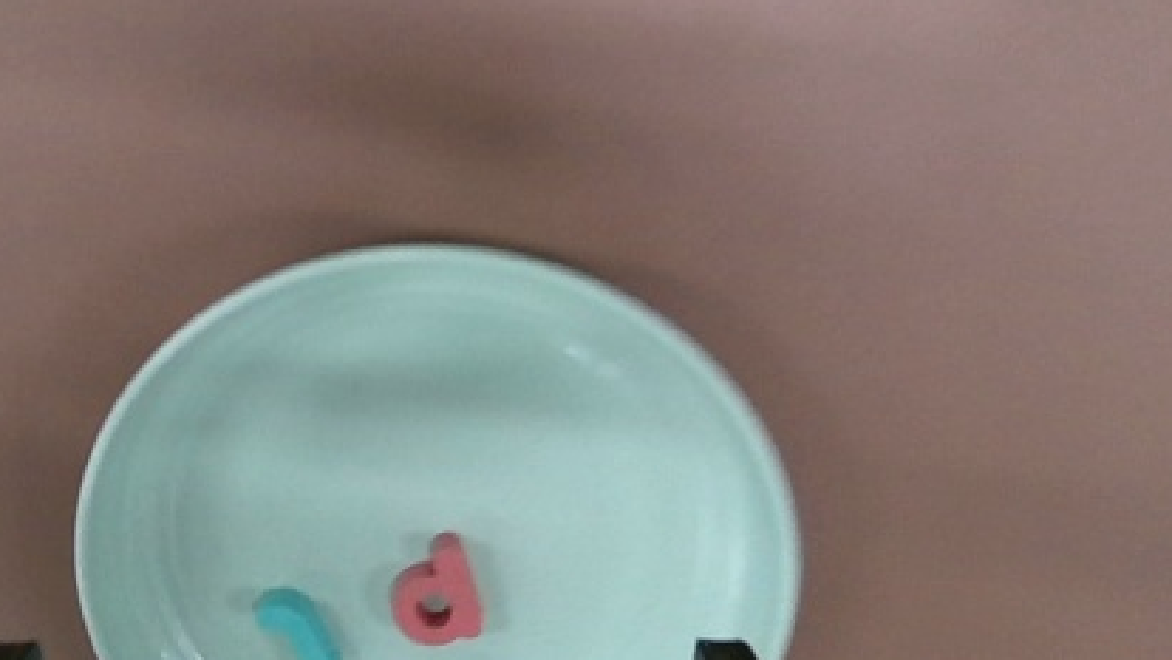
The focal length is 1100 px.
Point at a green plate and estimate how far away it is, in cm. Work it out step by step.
Location: (372, 400)
Endpoints: (77, 556), (796, 556)
Span in the image = 796 - 77 = 719 px
True span ~ 19.7 cm
Distance from the camera = focal length * true span / span in the image = 1100 * 19.7 / 719 = 30.1 cm
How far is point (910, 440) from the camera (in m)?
0.31
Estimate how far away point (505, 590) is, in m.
0.33
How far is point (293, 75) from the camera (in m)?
0.29
